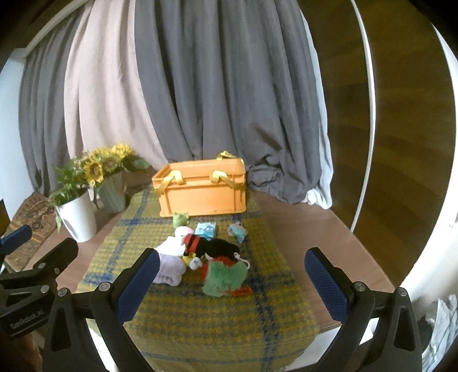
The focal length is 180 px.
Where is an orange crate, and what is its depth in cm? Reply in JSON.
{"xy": [203, 190], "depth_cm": 53.1}
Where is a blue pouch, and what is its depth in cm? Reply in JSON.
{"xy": [205, 229], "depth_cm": 45.3}
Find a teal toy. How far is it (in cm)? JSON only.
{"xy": [237, 230], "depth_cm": 44.1}
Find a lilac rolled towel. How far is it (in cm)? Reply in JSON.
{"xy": [168, 272], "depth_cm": 30.9}
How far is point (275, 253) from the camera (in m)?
0.39
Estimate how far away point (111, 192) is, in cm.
56.0
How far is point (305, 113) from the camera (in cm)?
48.7
